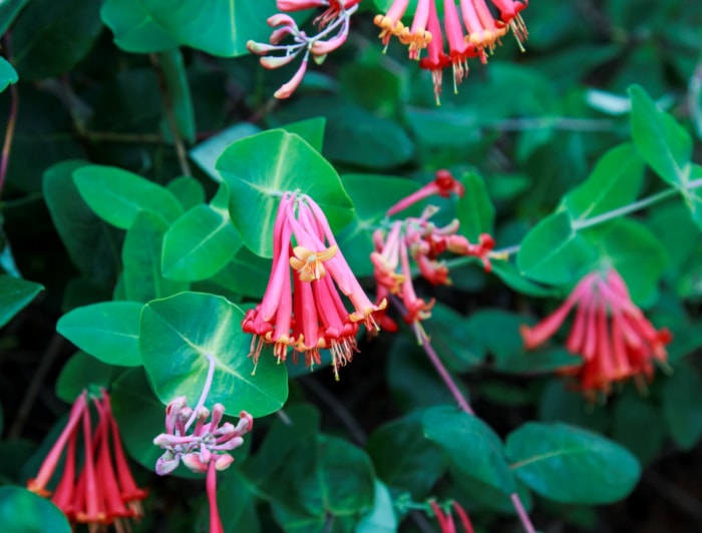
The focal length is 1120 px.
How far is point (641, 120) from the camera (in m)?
0.489
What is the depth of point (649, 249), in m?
0.620
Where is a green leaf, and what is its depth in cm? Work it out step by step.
Location: (202, 341)
Opposite edges: (142, 313), (282, 404)
Size in pixels = √((282 - 142)² + (404 - 313)²) = 167 px
True size ≈ 6.2 cm
Depth = focal length · true size / size in pixels = 1120 · 6.2 / 167 = 41.6 cm
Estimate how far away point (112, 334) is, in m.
0.437
